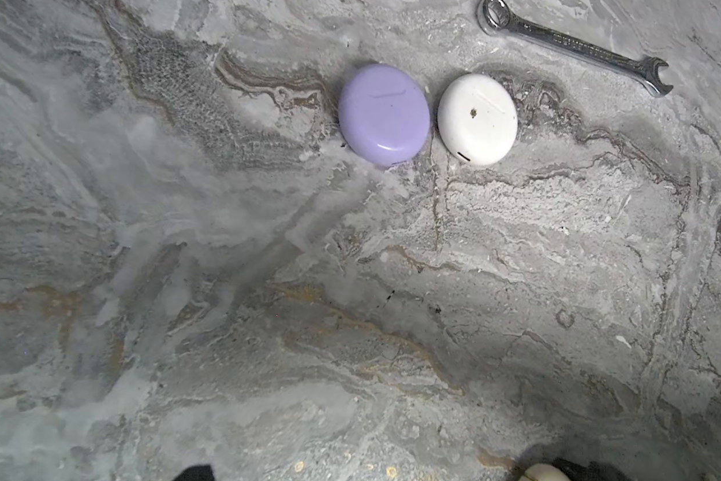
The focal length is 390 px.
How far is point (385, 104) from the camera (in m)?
0.199
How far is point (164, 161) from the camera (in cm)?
17.6
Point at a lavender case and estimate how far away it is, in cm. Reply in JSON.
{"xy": [385, 115], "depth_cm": 19.9}
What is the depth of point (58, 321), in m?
0.155
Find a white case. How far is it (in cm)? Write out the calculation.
Location: (477, 118)
Edges: (437, 119), (517, 119)
Span in the image = 517 - 437 = 80 px
True span: about 4.8 cm
Distance = focal length * true span / span in the image = 390 * 4.8 / 80 = 23.4 cm
